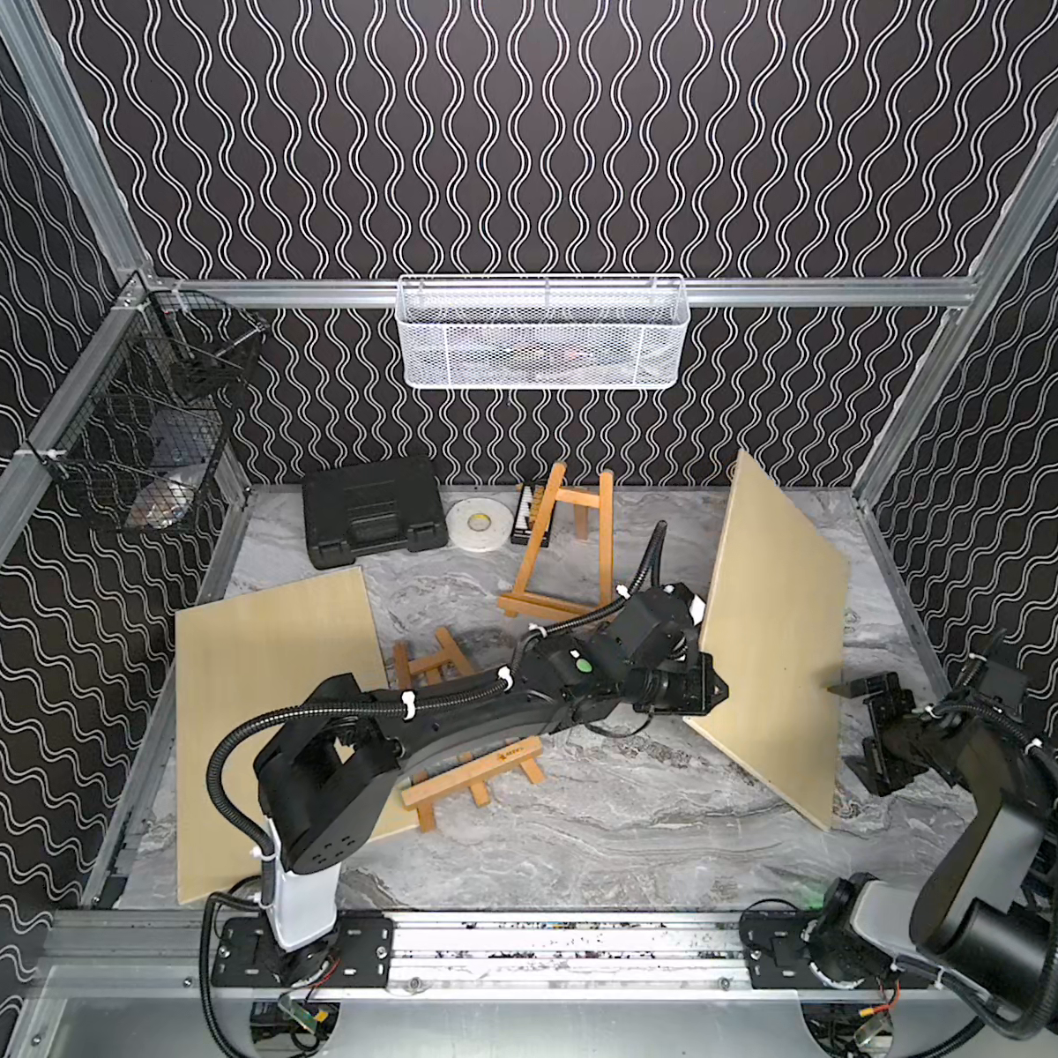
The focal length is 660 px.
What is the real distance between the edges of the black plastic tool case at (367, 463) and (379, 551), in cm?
20.2
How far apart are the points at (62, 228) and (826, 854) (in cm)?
122.0
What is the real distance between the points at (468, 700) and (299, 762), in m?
0.14
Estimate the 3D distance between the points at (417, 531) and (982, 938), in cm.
86.3
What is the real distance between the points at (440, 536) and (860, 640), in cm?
69.3
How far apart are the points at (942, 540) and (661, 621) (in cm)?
69.2
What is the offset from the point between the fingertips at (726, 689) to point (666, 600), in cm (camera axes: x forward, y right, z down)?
-13.9, -10.2, -11.4
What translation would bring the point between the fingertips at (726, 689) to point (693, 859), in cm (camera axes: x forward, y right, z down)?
4.6, -2.6, 22.4
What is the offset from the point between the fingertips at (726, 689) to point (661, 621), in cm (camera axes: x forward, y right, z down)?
-17.4, -11.5, -9.7
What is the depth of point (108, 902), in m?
0.82
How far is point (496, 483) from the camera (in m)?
1.26
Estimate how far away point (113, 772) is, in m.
0.90
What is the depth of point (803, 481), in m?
1.26
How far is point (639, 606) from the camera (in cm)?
62.1
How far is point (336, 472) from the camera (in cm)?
122.3
